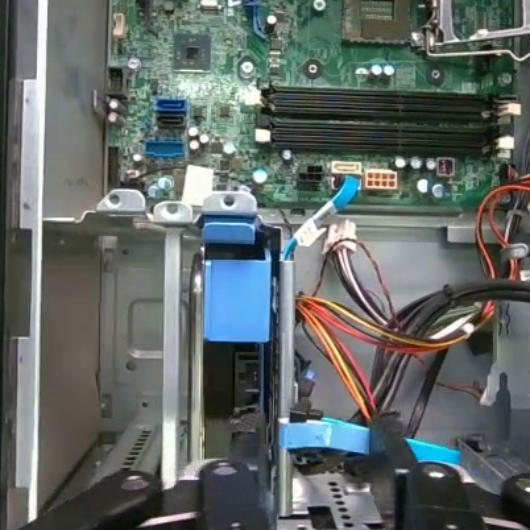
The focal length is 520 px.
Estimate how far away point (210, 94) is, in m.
0.309
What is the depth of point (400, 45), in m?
0.315
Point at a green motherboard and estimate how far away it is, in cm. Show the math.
Location: (269, 67)
Edges: (110, 65), (513, 65)
Apparent size = 513 - 110 = 403 px
Actual size: about 24.4 cm
Distance from the camera = focal length * actual size / apparent size = 520 * 24.4 / 403 = 31.5 cm
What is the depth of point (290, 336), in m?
0.179
